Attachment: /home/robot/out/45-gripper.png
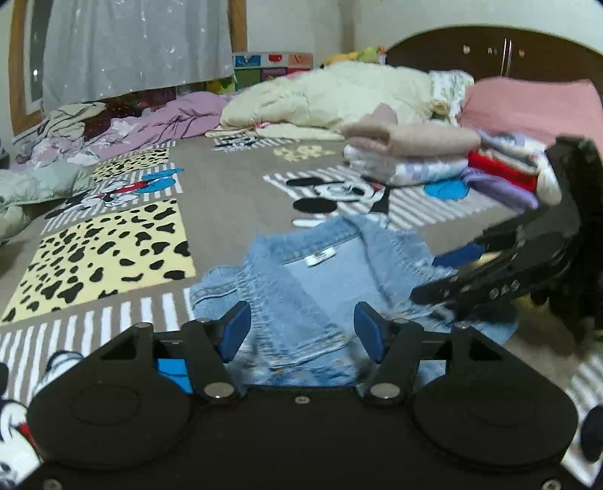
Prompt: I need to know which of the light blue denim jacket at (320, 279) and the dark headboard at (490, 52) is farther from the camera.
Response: dark headboard

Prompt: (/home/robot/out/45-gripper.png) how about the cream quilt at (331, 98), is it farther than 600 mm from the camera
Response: Yep

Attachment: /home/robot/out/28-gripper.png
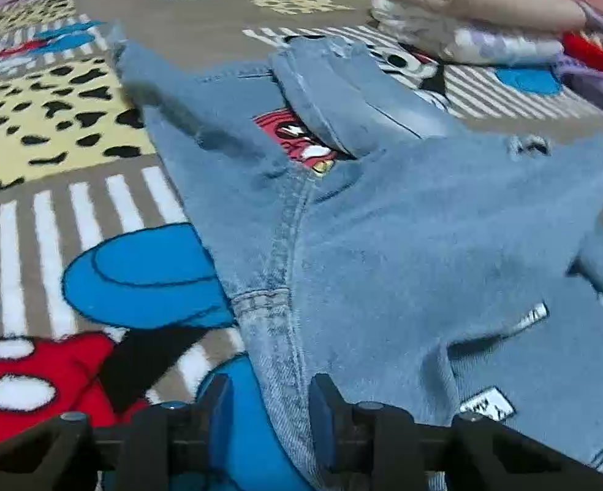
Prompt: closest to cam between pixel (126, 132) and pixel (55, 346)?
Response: pixel (55, 346)

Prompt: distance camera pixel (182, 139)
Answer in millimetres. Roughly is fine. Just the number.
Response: 279

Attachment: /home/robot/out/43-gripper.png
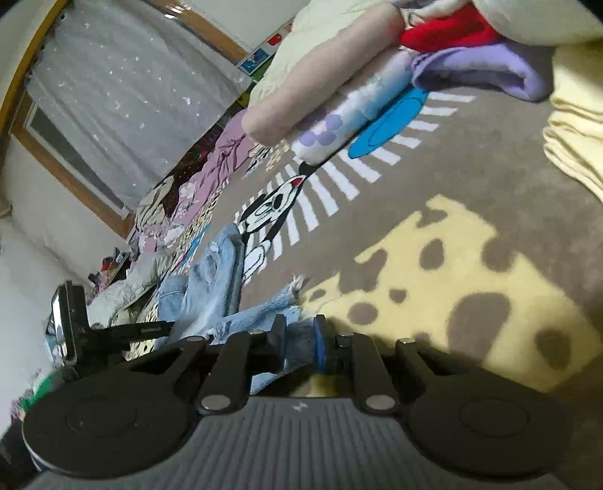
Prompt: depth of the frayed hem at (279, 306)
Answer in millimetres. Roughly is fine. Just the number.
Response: 191

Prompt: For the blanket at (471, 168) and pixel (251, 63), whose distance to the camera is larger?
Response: pixel (251, 63)

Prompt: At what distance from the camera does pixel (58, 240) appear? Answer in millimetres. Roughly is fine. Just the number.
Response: 1738

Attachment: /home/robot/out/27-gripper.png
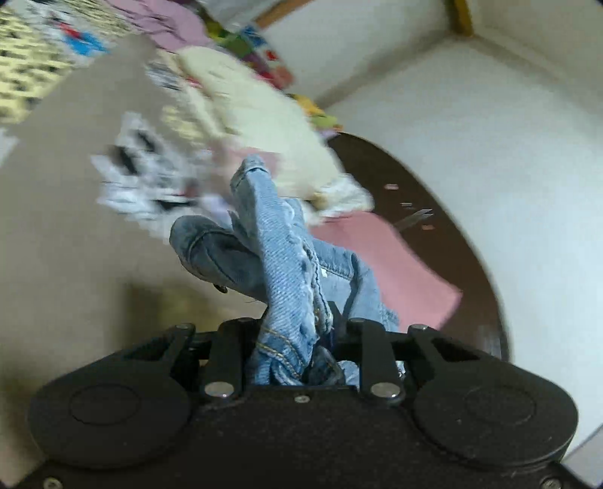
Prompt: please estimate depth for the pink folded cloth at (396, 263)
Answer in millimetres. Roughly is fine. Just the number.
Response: 955

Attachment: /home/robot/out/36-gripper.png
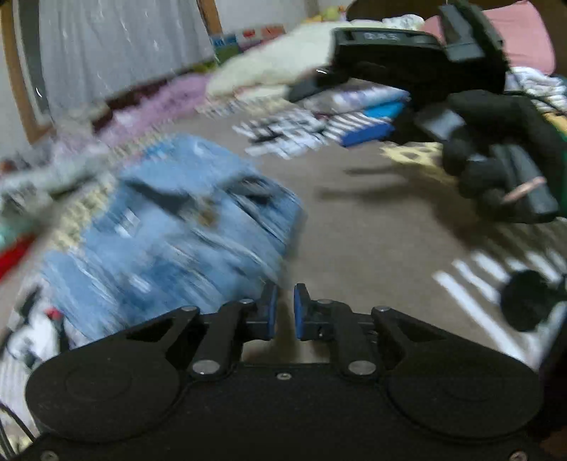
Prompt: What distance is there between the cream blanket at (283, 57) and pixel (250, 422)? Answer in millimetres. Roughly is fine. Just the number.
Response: 1034

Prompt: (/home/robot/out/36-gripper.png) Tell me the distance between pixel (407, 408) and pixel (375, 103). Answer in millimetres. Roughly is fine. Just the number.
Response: 590

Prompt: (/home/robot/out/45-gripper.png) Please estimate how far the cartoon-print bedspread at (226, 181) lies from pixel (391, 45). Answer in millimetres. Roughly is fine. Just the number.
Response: 1432

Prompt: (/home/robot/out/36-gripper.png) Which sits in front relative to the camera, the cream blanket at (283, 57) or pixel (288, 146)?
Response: pixel (288, 146)

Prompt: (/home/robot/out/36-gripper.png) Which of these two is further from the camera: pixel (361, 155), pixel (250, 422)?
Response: pixel (361, 155)

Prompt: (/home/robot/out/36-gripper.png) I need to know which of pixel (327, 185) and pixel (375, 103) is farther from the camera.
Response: pixel (375, 103)

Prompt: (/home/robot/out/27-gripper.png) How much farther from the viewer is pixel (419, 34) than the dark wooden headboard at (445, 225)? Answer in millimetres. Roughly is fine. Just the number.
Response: 495

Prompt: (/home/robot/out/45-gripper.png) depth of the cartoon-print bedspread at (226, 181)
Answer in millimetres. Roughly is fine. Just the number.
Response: 539

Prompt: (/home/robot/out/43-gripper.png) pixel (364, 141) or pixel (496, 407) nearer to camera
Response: pixel (496, 407)

